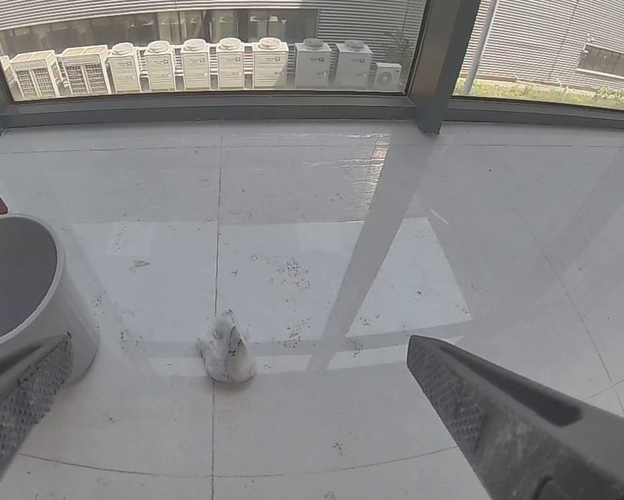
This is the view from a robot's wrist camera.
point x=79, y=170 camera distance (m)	0.813
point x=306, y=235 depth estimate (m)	0.790
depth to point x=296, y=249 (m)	0.766
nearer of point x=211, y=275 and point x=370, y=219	point x=211, y=275
